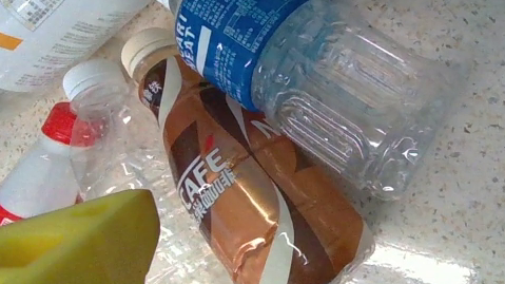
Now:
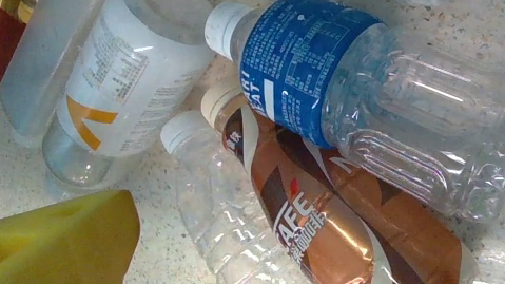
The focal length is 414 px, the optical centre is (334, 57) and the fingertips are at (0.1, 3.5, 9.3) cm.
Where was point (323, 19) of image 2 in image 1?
out of view
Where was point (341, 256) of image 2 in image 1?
[244, 216]
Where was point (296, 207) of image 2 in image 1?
[208, 162]
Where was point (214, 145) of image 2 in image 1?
[124, 98]
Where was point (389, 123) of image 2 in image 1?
[321, 87]
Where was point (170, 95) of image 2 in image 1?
[89, 33]
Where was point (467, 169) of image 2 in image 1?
[386, 141]
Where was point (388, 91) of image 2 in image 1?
[325, 57]
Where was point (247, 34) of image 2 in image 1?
out of view
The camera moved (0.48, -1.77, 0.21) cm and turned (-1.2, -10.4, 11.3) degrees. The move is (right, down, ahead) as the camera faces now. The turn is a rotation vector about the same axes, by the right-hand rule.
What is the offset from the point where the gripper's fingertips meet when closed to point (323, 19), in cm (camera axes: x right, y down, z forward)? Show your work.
In image 1: out of view, so can't triangulate
Estimated depth ≈ 17.5 cm
Right of the camera = (x - centre x) × depth / focal length = (323 - 334) × 17.5 / 414 = -0.5 cm
Down from the camera = (y - centre y) × depth / focal length = (19 - 57) × 17.5 / 414 = -1.6 cm
Offset = (right, down, depth) - fingertips = (-0.5, -1.6, 17.5) - (0.1, 3.5, 9.3) = (-0.6, -5.1, 8.2) cm
Would closing now pinch that exact spot? no
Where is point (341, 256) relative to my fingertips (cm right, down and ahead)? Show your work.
In image 1: (244, 216)
Lens distortion: small
Without the rotation = (244, 216) rotated by (1.2, 10.4, -11.3) degrees = (351, 211)
Shift in y = 211 - 256 = -45 px
Pixels from centre = 211 - 57 = 154 px
Depth = (focal length × move down - pixels from centre × move ahead) / shift = (414 × (-1.77) - 154 × 0.21) / (-45) = (-732.78 - 32.34) / (-45) = -765.12 / (-45) = 17.0 cm
Right of the camera = (x - centre x) × depth / focal length = (341 - 334) × 17.0 / 414 = 0.3 cm
Down from the camera = (y - centre y) × depth / focal length = (256 - 57) × 17.0 / 414 = 8.2 cm
Offset = (right, down, depth) - fingertips = (0.3, 8.2, 17.0) - (0.1, 3.5, 9.3) = (0.2, 4.7, 7.7) cm
Would closing now pinch that exact spot? no
